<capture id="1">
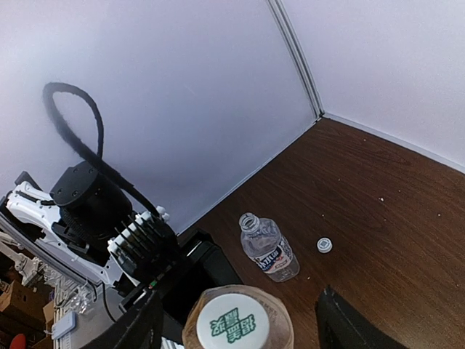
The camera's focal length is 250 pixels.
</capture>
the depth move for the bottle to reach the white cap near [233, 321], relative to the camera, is closer
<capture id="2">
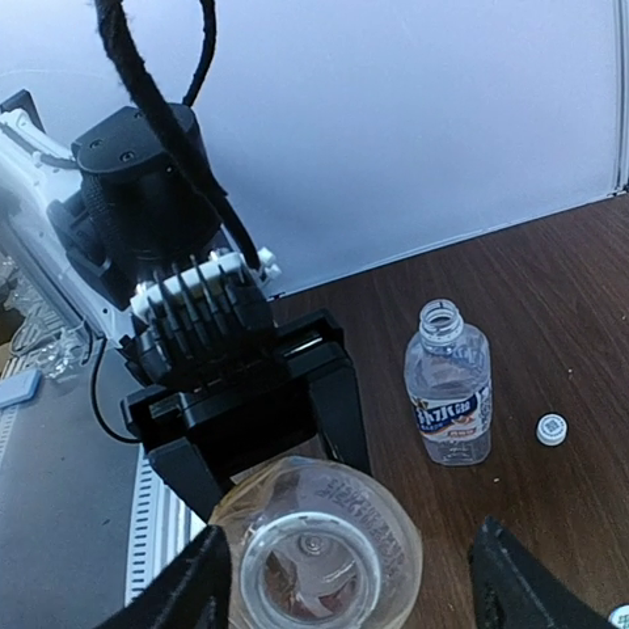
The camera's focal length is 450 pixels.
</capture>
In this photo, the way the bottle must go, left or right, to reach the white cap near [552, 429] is right.
